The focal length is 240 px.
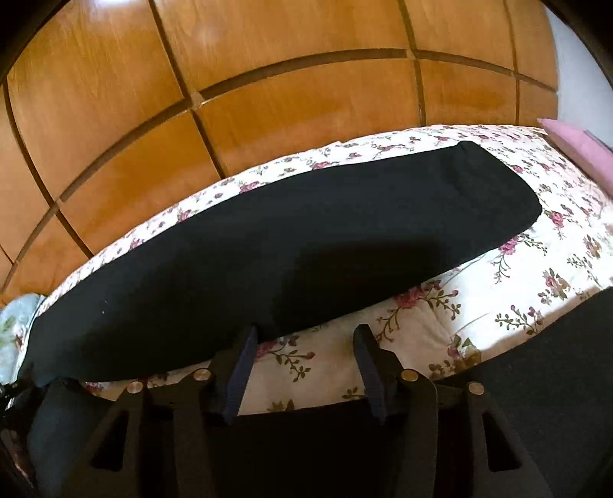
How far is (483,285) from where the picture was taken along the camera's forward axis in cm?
11.6

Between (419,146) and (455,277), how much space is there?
21.8cm

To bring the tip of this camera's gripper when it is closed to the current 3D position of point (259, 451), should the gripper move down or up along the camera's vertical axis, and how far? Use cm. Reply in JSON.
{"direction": "down", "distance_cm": 5.0}

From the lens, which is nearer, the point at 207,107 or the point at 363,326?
the point at 363,326

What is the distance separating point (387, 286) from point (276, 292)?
70 millimetres

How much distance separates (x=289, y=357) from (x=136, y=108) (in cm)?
41.1

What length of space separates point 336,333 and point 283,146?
1.064 ft

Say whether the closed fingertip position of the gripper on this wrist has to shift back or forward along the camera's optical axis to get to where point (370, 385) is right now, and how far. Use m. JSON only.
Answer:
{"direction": "back", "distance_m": 0.047}

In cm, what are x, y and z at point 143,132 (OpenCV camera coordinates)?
(-26.1, -21.6, 27.0)

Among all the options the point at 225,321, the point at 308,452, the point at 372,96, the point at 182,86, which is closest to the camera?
the point at 308,452

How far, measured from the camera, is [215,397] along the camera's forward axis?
0.066 meters

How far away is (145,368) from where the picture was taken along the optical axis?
13.3cm

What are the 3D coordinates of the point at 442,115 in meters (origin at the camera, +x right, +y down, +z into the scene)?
(0.273, -0.297, 0.336)

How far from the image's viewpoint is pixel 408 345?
0.362 ft

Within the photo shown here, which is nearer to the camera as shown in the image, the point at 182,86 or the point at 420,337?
the point at 420,337

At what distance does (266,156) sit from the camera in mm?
353

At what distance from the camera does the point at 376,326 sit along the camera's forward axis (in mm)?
123

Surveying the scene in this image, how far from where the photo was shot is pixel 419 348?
10.7 cm

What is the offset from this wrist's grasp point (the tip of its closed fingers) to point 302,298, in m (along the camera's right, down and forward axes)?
(-0.003, -0.017, 0.014)

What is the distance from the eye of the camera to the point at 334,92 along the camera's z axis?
0.972 ft

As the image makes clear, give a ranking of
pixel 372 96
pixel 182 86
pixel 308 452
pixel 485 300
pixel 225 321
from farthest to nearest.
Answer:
1. pixel 372 96
2. pixel 182 86
3. pixel 225 321
4. pixel 485 300
5. pixel 308 452

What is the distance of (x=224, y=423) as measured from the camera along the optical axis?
6.2cm

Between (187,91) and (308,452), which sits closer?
(308,452)

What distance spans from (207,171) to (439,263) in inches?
14.33

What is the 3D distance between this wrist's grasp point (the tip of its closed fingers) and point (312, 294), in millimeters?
24

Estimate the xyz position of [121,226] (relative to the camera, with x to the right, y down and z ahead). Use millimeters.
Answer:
(-368, -79, 362)
